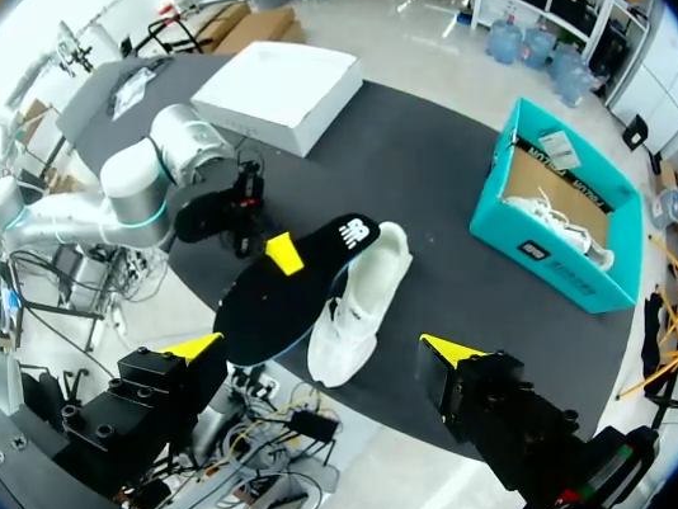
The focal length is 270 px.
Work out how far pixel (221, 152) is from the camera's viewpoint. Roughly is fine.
32 centimeters
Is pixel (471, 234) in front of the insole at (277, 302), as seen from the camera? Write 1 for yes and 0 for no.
0
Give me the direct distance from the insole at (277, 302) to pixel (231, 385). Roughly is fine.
106 centimeters
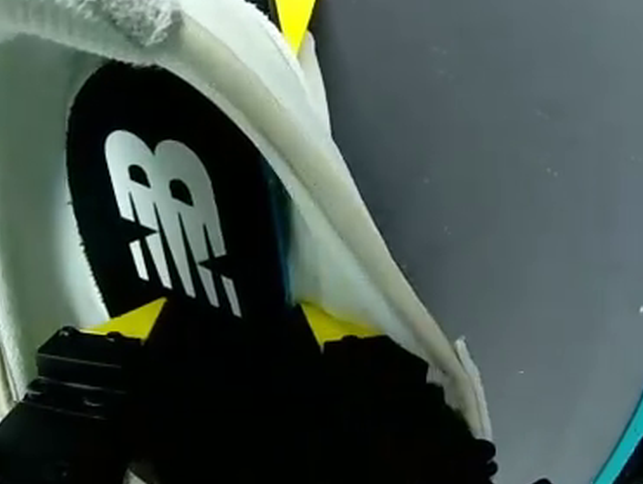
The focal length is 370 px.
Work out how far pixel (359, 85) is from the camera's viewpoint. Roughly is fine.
12 centimeters
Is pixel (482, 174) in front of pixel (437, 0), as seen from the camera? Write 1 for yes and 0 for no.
0
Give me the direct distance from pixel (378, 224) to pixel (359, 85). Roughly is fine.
5 centimeters
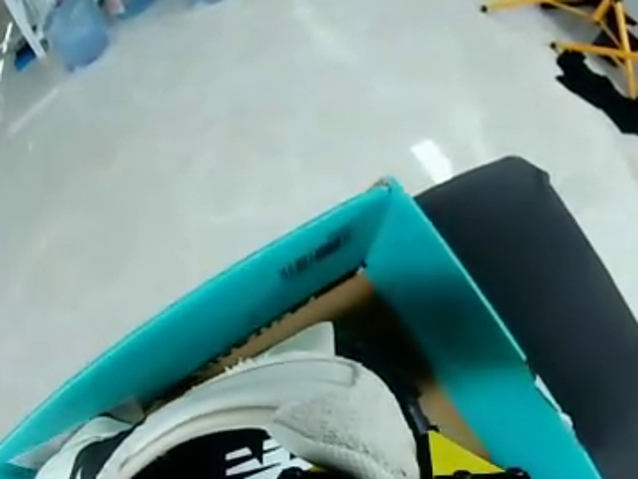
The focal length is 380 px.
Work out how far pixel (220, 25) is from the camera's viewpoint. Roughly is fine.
158 centimeters
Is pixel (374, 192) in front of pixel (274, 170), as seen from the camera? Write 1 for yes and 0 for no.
1
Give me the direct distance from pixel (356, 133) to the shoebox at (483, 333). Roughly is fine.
122 centimeters
